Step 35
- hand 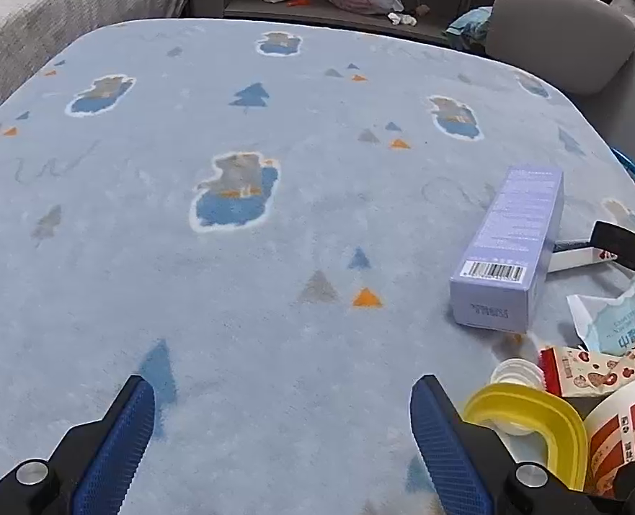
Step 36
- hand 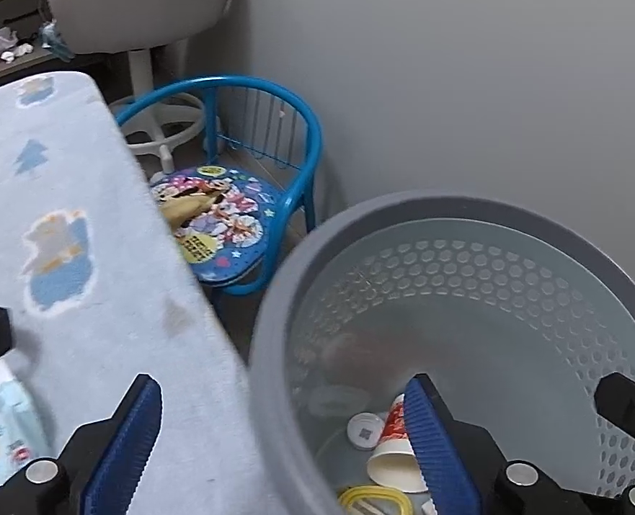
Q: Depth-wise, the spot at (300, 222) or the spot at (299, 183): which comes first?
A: The spot at (299, 183)
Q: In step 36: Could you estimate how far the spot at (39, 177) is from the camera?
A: 30.0cm
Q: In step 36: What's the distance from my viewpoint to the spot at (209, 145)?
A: 81.1cm
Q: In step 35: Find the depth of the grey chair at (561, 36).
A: 71.0cm
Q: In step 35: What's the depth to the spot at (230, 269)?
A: 24.4cm
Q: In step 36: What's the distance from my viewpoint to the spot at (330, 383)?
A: 32.8cm
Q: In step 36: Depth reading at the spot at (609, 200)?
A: 35.0cm
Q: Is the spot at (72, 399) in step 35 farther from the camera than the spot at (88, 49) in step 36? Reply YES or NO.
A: NO
